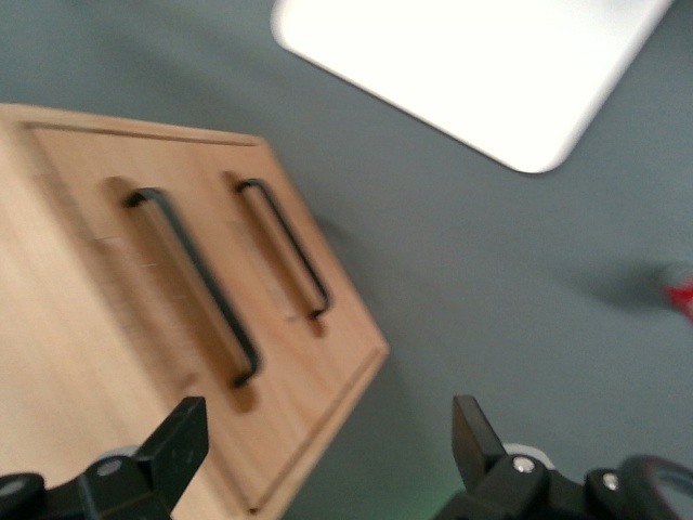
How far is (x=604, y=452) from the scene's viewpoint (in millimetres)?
507

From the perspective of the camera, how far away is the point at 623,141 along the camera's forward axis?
0.432 metres

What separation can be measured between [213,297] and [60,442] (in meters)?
0.166

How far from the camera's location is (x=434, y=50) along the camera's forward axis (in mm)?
473

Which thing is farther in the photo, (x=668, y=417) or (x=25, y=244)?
(x=668, y=417)

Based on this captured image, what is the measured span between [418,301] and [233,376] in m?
0.292

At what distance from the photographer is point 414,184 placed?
1.700ft

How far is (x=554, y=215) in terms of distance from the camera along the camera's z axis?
0.469 m

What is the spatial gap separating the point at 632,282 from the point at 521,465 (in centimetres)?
45.4

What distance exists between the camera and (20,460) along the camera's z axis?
13.40 inches

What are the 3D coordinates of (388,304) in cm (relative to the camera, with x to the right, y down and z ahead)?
(5.0, 6.0, 56.8)

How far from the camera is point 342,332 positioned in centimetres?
49.7

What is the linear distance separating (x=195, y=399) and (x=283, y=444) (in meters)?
0.216

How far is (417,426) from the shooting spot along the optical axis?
23.26 inches

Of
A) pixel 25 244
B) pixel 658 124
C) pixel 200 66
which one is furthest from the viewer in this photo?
pixel 200 66

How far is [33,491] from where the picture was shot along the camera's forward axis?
0.094m

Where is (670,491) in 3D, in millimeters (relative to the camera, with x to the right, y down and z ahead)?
(68, 49, 88)

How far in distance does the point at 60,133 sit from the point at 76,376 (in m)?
0.174

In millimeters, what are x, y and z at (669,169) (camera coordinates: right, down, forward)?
(326, -93, 423)

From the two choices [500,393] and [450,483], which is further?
[450,483]

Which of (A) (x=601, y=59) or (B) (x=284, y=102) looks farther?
(B) (x=284, y=102)

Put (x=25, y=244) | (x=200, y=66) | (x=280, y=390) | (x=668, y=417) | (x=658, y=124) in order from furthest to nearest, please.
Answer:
(x=200, y=66) > (x=668, y=417) > (x=658, y=124) > (x=280, y=390) > (x=25, y=244)
